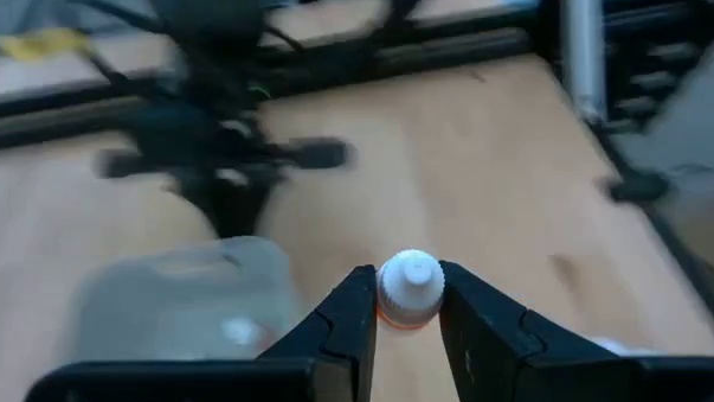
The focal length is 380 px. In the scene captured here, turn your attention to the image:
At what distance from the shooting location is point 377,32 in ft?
1.31

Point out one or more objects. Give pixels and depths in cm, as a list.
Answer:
- white cap (409, 282): 8.7 cm

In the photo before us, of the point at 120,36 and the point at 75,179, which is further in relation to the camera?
the point at 120,36

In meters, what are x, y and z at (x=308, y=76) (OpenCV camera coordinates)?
(-0.053, -0.137, 0.425)

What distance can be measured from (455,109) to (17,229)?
0.45 meters

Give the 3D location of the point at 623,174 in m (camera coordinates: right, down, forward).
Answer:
(0.237, -0.023, 0.332)

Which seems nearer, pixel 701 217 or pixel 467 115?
pixel 467 115

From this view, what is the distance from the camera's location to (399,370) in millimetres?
274

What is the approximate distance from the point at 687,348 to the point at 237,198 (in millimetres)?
338

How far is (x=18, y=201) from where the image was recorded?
39.4cm

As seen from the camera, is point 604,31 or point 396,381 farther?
point 604,31

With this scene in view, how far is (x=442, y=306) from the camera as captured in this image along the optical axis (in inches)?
3.73

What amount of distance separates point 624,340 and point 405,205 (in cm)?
19.4

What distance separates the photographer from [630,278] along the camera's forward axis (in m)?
0.29

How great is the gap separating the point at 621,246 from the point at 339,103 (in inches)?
11.73

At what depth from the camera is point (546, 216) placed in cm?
32.5

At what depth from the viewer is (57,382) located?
0.04m

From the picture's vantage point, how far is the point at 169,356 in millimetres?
293
